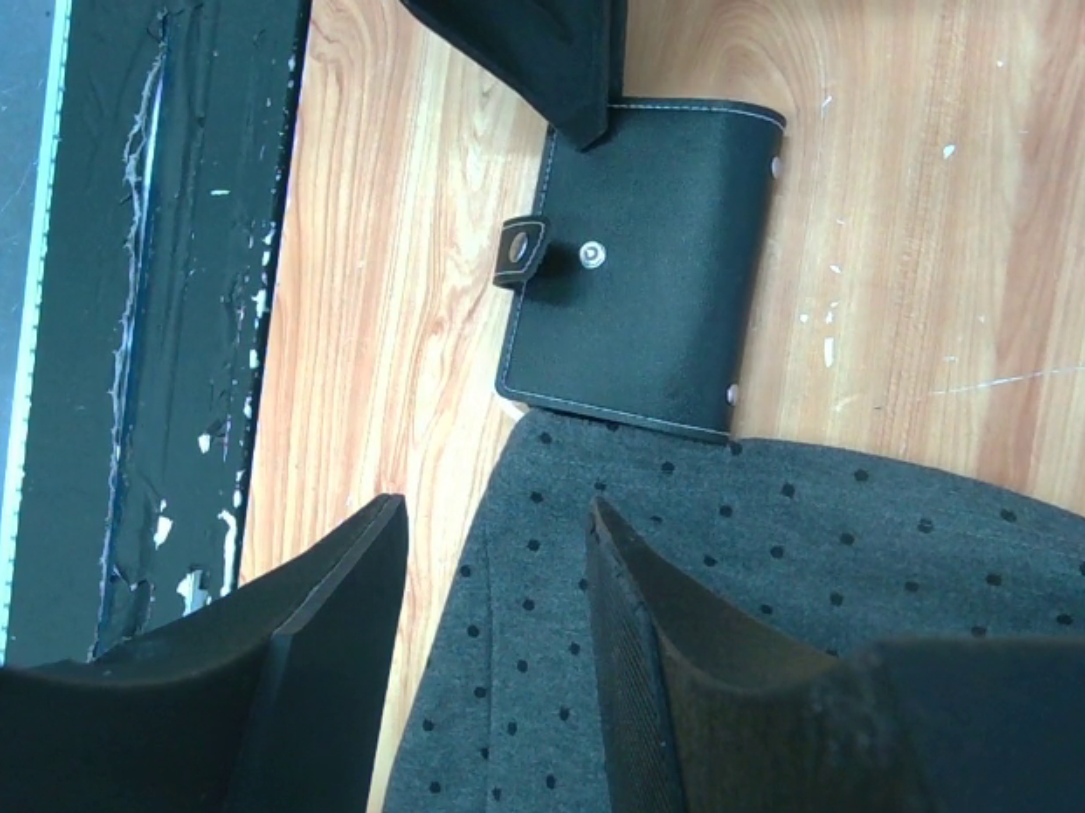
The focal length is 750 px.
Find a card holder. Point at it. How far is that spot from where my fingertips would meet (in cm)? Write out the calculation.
Where the fingertips would meet: pixel (489, 514), depth ≈ 14.9 cm
Card holder: pixel (626, 263), depth ≈ 24.0 cm
Forward = object depth - fingertip depth = 24.0 - 14.9 = 9.1 cm
Right of the fingertips ≈ 4.0 cm
Down from the fingertips ≈ -6.8 cm
Straight-line distance = √(forward² + right² + down²) = √(9.1² + 4.0² + (-6.8)²) = 12.0 cm
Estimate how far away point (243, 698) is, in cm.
6.3
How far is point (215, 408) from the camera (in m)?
0.32
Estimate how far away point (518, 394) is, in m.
0.25
